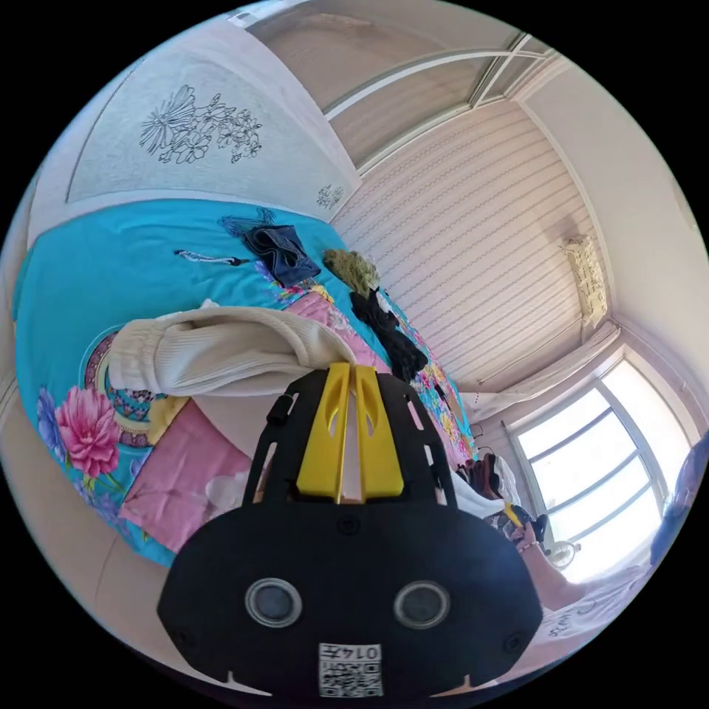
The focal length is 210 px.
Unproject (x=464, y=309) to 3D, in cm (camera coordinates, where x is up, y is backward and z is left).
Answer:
(53.1, -190.0, -108.9)

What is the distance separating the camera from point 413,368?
46.03 inches

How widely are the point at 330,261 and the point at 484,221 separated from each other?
154.1cm

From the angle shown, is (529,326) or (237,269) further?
(529,326)

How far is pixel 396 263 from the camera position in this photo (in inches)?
70.44

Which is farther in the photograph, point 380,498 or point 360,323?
point 360,323

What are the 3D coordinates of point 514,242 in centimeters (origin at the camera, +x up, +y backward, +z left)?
(113.6, -143.7, -149.4)

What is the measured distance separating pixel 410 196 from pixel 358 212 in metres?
0.483

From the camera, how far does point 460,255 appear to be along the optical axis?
1.636 metres

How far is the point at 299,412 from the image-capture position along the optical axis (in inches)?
3.34

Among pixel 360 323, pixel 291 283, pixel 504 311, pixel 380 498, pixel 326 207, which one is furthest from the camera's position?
pixel 504 311

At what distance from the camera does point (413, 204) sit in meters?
1.473

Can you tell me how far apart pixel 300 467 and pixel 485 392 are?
9.130 feet

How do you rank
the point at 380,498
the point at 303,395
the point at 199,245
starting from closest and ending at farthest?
the point at 380,498 < the point at 303,395 < the point at 199,245

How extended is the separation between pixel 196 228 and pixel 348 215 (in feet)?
5.180

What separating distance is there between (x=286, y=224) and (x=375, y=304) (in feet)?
2.187

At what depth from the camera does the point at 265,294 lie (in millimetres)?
549

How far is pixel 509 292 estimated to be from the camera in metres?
1.705

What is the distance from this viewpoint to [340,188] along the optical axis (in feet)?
3.898

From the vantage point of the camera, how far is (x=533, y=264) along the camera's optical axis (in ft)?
4.871

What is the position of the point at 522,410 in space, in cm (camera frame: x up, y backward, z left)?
(-57.3, -195.8, -195.6)

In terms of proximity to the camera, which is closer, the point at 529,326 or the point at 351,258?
the point at 351,258

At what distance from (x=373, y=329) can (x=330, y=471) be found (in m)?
1.030
